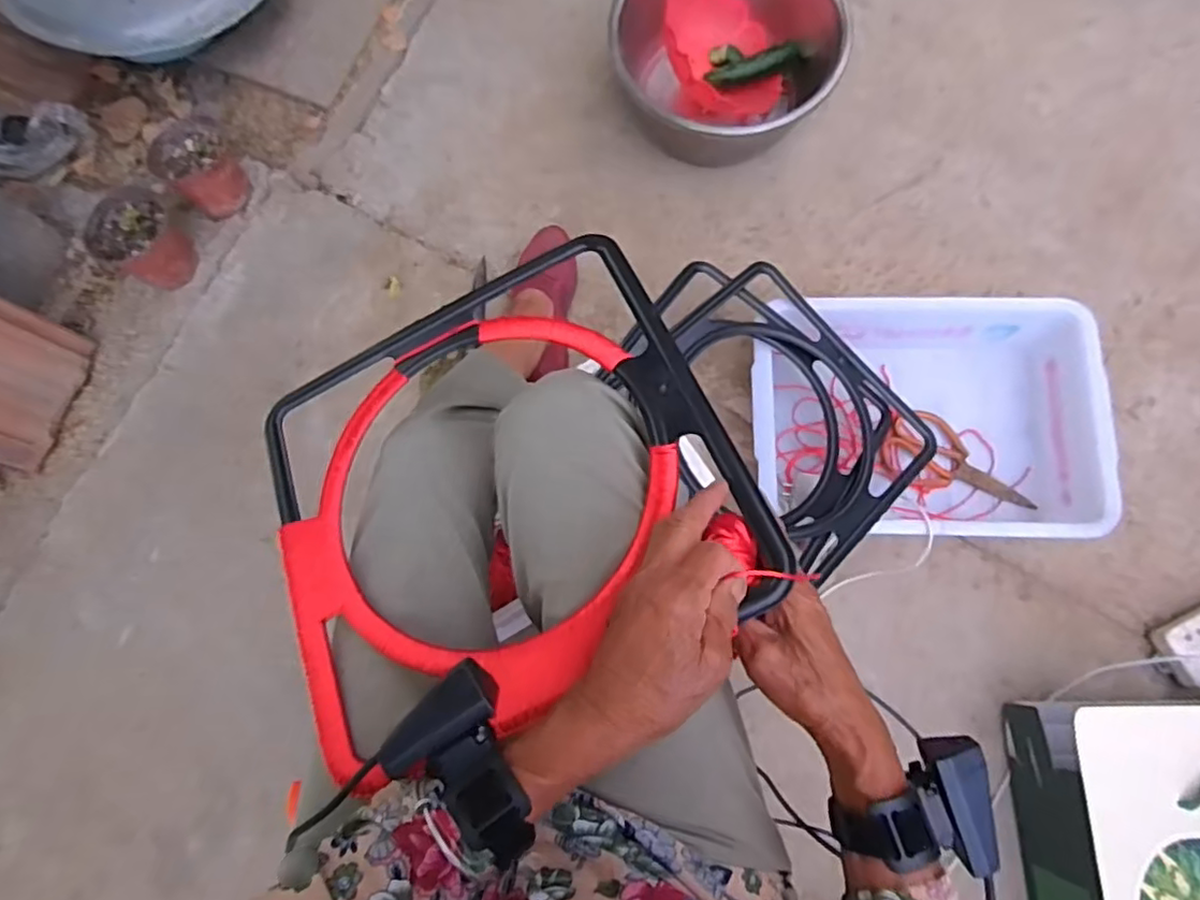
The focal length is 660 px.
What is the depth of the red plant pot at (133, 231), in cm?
97.2
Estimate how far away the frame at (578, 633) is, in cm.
47.6
